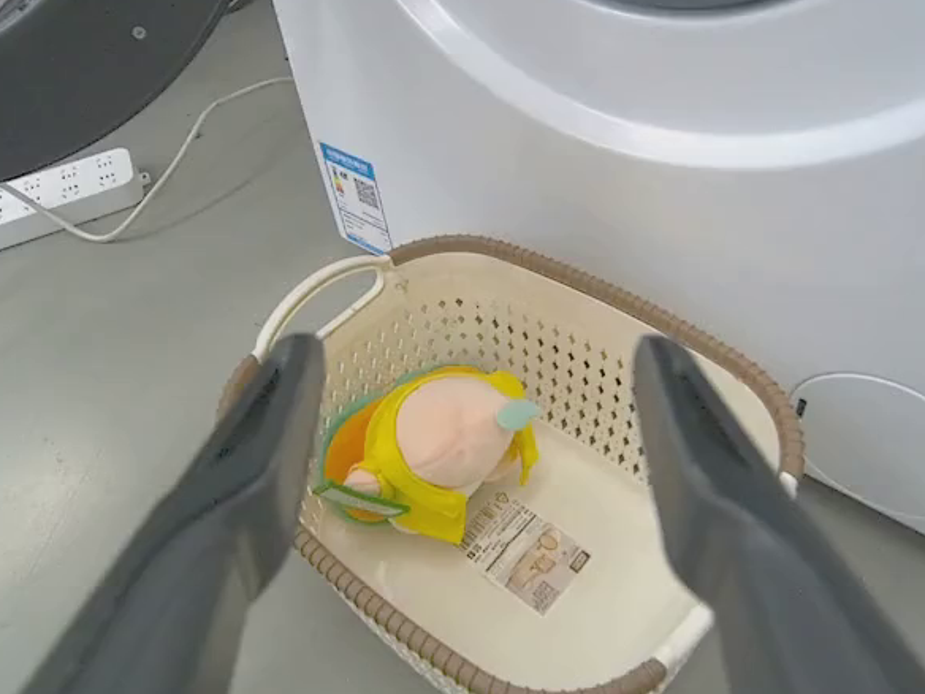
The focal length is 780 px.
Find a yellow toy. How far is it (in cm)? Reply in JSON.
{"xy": [441, 436], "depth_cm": 44.3}
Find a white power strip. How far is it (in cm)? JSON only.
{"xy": [89, 187], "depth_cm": 91.9}
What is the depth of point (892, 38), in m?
0.335
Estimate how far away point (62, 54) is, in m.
0.472
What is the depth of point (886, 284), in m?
0.388
